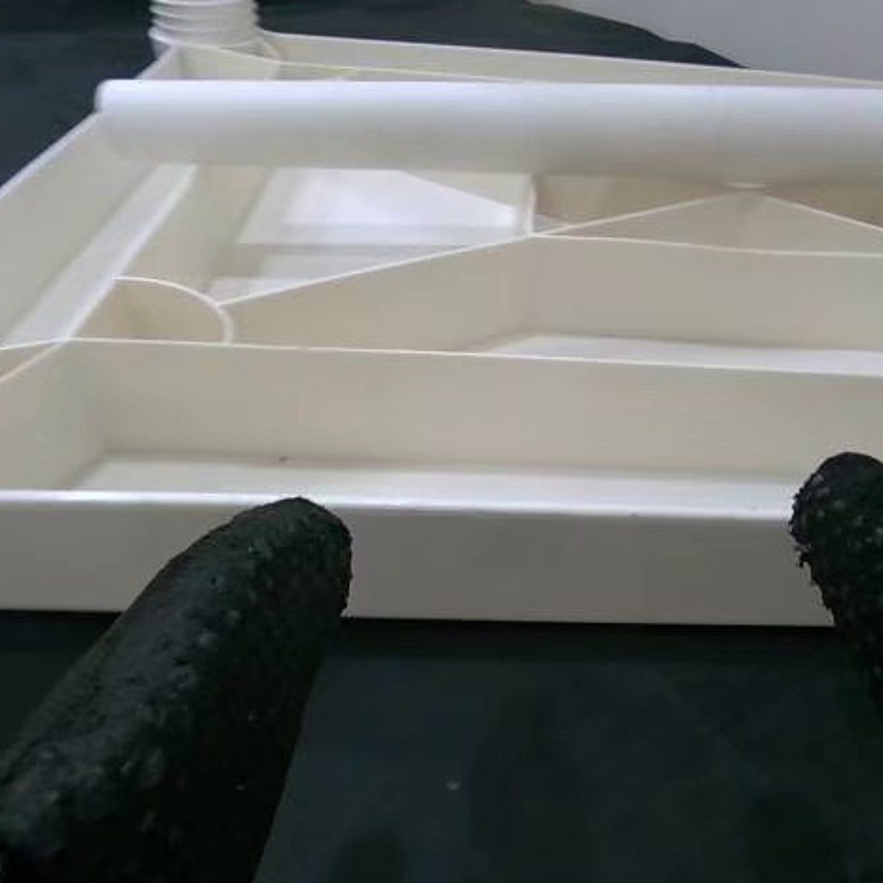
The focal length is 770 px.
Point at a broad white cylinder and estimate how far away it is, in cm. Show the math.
Position in the image: (735, 133)
Opposite edges: (613, 84), (613, 171)
Apparent size = 171 − 84 = 87 px
True size ≈ 2.4 cm
Distance = focal length × true size / apparent size = 770 × 2.4 / 87 = 21.2 cm
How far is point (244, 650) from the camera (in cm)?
6.9
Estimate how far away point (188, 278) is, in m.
0.235
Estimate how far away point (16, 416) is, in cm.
15.8
